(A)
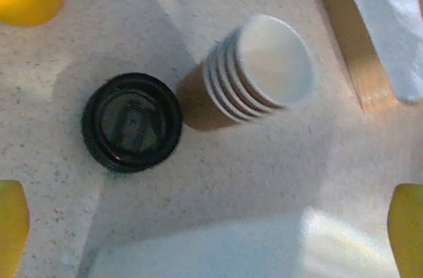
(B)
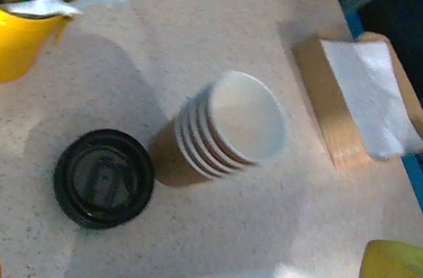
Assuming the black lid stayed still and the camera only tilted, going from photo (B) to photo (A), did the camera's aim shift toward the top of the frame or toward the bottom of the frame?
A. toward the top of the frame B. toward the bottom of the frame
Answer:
B
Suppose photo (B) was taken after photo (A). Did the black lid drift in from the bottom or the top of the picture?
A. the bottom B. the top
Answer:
B
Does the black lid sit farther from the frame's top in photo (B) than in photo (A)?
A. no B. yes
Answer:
B
